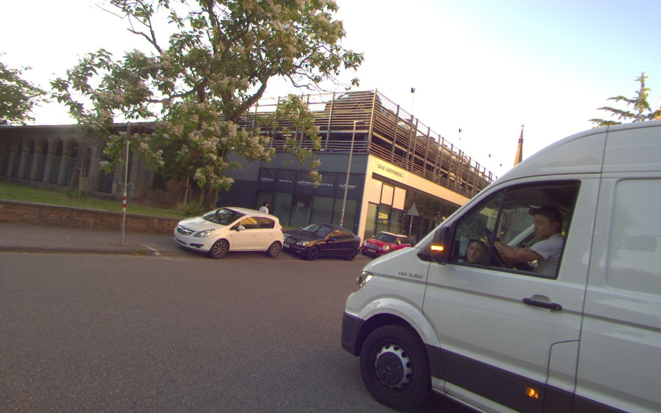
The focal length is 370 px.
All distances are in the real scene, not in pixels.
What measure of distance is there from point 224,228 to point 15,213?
18.6 ft

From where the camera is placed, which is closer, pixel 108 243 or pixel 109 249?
pixel 109 249

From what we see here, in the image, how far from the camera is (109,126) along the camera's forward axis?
32.5ft

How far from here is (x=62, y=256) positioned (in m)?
8.49

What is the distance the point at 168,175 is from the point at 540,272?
2461 cm

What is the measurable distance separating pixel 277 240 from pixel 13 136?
43435mm

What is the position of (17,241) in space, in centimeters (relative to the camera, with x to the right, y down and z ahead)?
(-732, 79, 889)

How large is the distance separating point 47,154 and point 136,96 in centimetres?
4427

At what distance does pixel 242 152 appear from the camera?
12515 millimetres

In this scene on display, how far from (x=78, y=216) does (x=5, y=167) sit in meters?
41.7

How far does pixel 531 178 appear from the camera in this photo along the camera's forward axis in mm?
2901

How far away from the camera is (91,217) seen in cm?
1215

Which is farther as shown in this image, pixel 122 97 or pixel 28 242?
pixel 122 97

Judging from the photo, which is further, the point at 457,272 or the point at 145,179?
the point at 145,179

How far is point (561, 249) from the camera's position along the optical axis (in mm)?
2873

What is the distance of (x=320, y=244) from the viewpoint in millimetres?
14911

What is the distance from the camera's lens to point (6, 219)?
1055 centimetres

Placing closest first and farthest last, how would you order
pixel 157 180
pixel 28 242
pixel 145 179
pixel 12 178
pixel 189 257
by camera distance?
pixel 28 242
pixel 189 257
pixel 145 179
pixel 157 180
pixel 12 178

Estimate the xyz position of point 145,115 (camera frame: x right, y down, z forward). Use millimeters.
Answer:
(-5155, -2445, 10598)

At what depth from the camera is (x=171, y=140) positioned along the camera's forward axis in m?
10.8

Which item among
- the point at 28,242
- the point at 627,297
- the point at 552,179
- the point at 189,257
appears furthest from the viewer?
the point at 189,257

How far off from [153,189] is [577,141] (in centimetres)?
3429

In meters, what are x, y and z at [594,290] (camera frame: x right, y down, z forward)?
(1.75, 0.54, 2.41)
